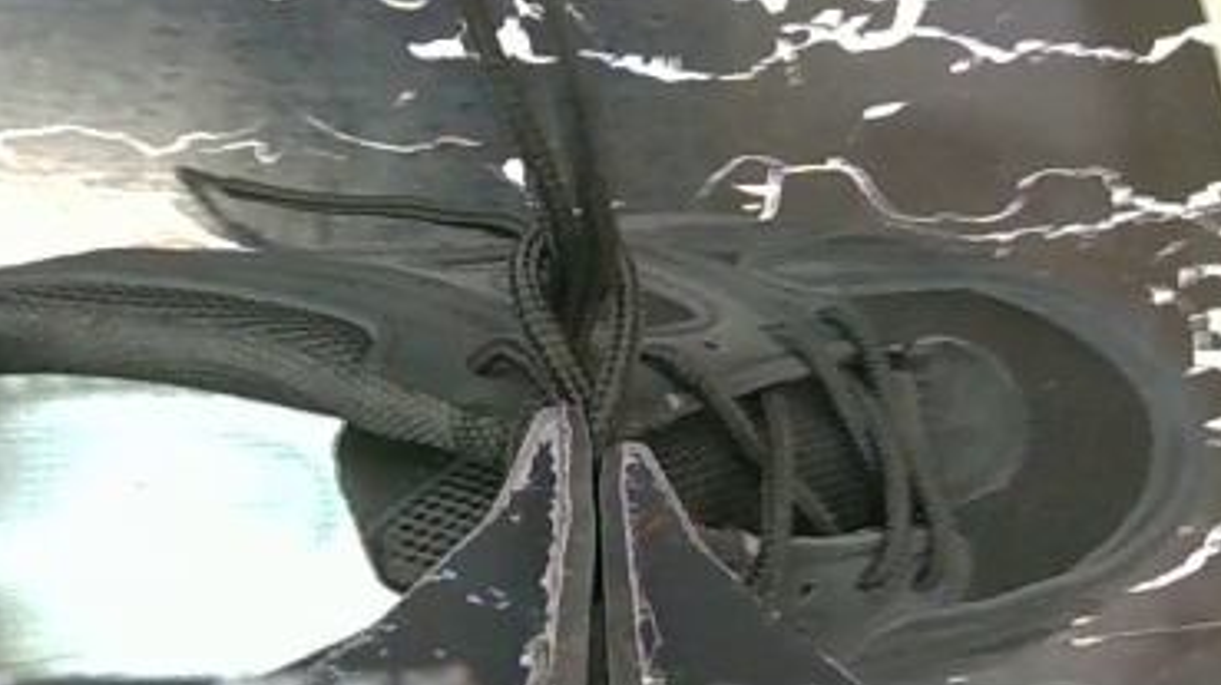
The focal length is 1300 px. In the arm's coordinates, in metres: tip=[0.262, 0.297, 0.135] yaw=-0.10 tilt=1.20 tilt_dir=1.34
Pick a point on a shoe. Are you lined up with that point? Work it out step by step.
Shoe: pixel (881, 418)
Going straight down, the gripper lands at: (596, 470)
Gap right in the image ≈ 0.060 m
Gap up in the image ≈ 0.017 m
Image right, in the arm's axes = (cos(yaw), sin(yaw)) = (cos(-0.10), sin(-0.10)) = (0.995, -0.100)
Image up, in the arm's axes = (-sin(yaw), cos(yaw)) = (0.100, 0.995)
Move = gap right × image right + gap up × image up = 0.060 × (0.995, -0.100) + 0.017 × (0.100, 0.995) = (0.061, 0.011) m
New position = tip + move = (0.262, 0.297) + (0.061, 0.011) = (0.323, 0.308) m
Distance to move = √(0.061² + 0.011²) = 0.062 m
Lined up (within 0.02 m)? 0.062 ≥ 0.02, so no
